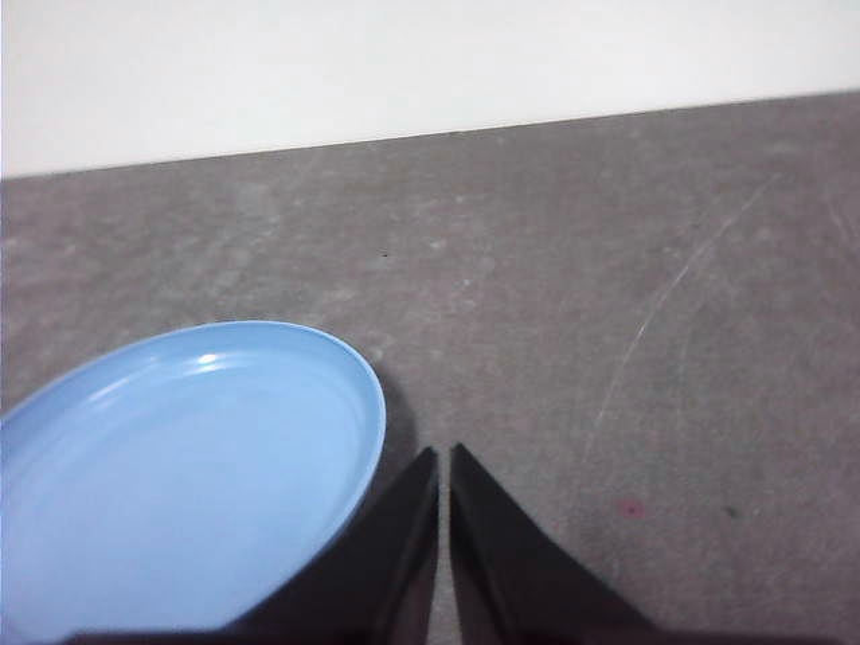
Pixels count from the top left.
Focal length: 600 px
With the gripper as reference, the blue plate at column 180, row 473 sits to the left.
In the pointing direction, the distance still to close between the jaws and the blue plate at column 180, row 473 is 0.139 meters.
